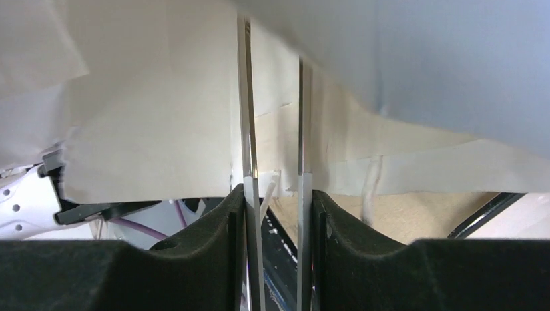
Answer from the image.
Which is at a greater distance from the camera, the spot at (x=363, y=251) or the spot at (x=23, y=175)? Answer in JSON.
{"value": "spot at (x=23, y=175)"}
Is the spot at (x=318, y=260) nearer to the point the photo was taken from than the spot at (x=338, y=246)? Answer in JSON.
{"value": false}
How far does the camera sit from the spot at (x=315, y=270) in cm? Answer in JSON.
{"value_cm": 10.8}
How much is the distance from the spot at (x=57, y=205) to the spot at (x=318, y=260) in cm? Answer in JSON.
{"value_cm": 26.6}
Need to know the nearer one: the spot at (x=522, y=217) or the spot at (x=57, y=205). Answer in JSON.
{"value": "spot at (x=522, y=217)"}
